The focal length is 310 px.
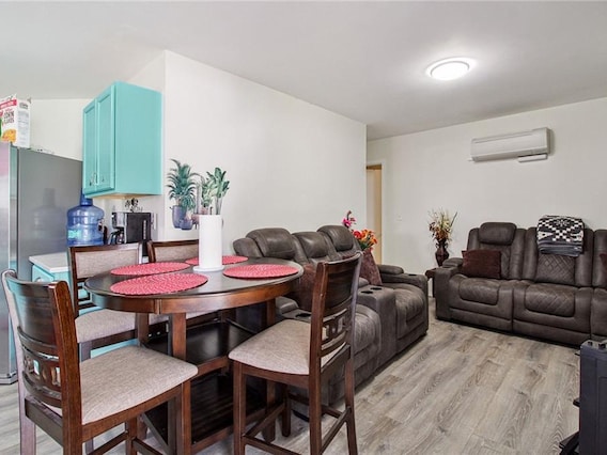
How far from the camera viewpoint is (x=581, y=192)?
11.5 ft

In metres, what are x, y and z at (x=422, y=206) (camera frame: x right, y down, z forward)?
(1.87, -0.33, 4.81)

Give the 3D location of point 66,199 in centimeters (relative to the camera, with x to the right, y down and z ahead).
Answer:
(-225, -27, 307)

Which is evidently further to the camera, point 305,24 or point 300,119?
point 300,119

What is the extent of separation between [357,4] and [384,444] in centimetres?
258

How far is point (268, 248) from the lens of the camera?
2.76 meters

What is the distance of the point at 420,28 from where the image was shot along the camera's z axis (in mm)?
2137

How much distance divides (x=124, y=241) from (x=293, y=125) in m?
2.07

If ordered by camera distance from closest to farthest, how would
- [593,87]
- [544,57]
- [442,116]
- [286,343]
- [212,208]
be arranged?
[286,343], [212,208], [544,57], [593,87], [442,116]

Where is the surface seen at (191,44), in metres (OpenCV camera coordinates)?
(-0.84, -1.39, 2.41)

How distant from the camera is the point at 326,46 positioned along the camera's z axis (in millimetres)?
2393

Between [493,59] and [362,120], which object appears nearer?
[493,59]

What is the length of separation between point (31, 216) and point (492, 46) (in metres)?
3.99

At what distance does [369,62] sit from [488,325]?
116 inches

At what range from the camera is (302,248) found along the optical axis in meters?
3.09

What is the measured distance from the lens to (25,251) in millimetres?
2686

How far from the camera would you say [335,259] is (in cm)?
329

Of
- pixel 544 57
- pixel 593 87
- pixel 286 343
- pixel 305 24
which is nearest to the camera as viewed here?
pixel 286 343

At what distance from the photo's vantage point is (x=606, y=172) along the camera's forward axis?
3.37m

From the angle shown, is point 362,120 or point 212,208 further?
point 362,120

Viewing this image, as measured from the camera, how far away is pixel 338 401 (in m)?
2.12

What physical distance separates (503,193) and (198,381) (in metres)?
4.17

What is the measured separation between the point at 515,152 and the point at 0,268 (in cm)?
533
